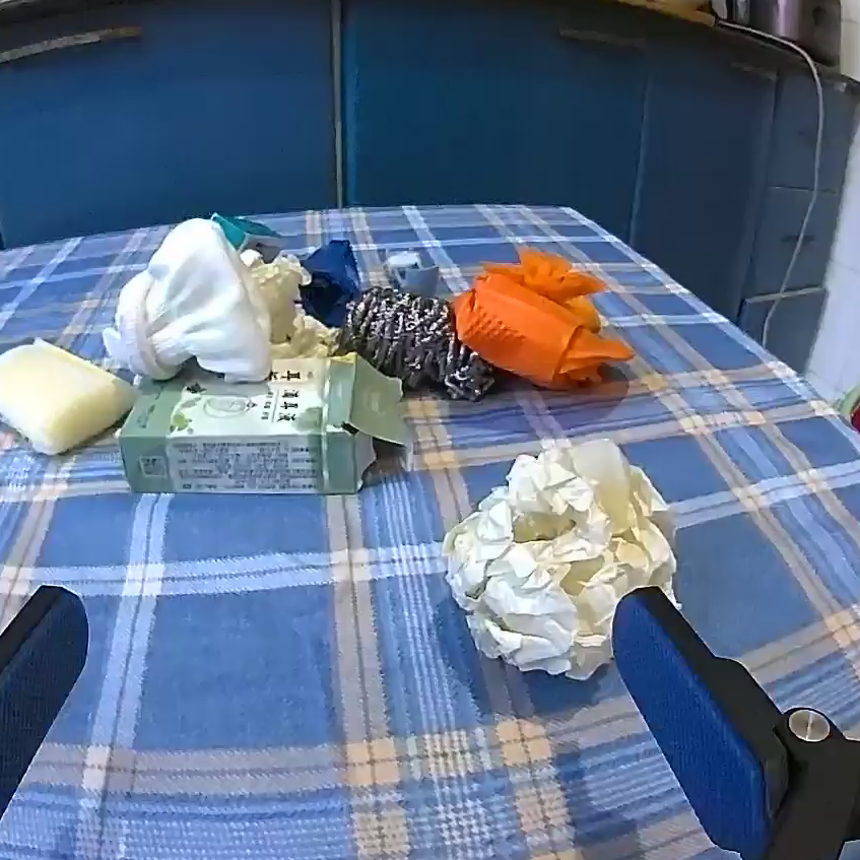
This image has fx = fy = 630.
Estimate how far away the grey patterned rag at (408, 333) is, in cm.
27.6
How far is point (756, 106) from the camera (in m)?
0.845
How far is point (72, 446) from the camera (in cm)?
24.4
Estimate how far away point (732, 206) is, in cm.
93.7
